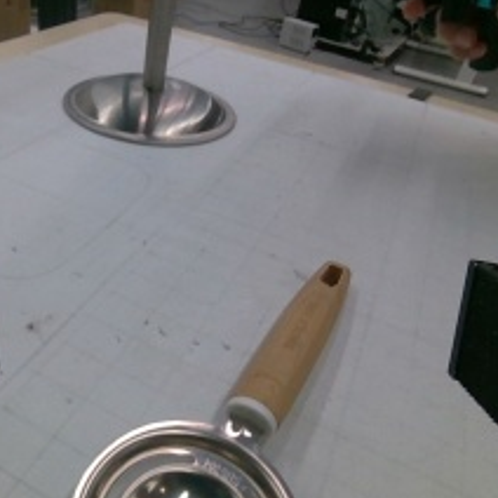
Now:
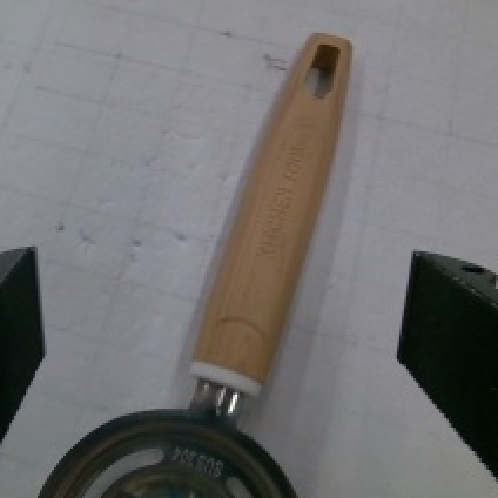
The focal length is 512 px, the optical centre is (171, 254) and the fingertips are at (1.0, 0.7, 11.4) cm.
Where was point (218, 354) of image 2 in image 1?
[250, 391]
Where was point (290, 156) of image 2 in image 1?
[308, 306]
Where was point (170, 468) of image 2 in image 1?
[199, 473]
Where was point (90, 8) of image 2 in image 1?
[189, 225]
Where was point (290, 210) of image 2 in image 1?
[306, 330]
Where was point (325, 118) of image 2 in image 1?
[332, 296]
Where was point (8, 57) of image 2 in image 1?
[134, 235]
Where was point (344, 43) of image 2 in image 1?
[346, 269]
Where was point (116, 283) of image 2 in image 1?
[177, 361]
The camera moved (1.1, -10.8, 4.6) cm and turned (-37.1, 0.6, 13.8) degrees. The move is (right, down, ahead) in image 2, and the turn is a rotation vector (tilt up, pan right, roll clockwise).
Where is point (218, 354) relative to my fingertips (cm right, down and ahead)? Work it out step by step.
Same point in image 1: (250, 391)
Lens distortion: small
Corrected for the turn = (250, 391) rotated by (37.1, -0.6, -13.8) degrees = (238, 25)
Shift in y = 25 - 354 = -329 px
Pixels from centre = 25 - 254 = -229 px
Depth = (focal length * move down - pixels from centre * move ahead) / shift = (512 * (-10.8) - (-229) * 4.6) / (-329) = (-5529.6 - (-1053.4)) / (-329) = -4476.2 / (-329) = 13.6 cm
Right of the camera = (x - centre x) * depth / focal length = (218 - 171) * 13.6 / 512 = 1.2 cm
Down from the camera = (y - centre y) * depth / focal length = (354 - 254) * 13.6 / 512 = 2.7 cm
From the fingertips = (right, down, depth) - fingertips = (1.2, 2.7, 13.6) - (1.0, 0.7, 11.4) = (0.2, 2.0, 2.2) cm
Would the fingertips close on that exact spot? no
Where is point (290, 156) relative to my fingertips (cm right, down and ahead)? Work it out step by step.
Same point in image 1: (308, 306)
Lens distortion: small
Corrected for the turn = (308, 306) rotated by (37.1, -0.6, -13.8) degrees = (291, -98)
Shift in y = -98 - 156 = -254 px
Pixels from centre = -98 - 254 = -352 px
Depth = (focal length * move down - pixels from centre * move ahead) / shift = (512 * (-10.8) - (-352) * 4.6) / (-254) = (-5529.6 - (-1619.2)) / (-254) = -3910.4 / (-254) = 15.4 cm
Right of the camera = (x - centre x) * depth / focal length = (290 - 171) * 15.4 / 512 = 3.6 cm
Down from the camera = (y - centre y) * depth / focal length = (156 - 254) * 15.4 / 512 = -2.9 cm
From the fingertips = (right, down, depth) - fingertips = (3.6, -2.9, 15.4) - (1.0, 0.7, 11.4) = (2.6, -3.6, 4.0) cm
Would the fingertips close on that exact spot? no
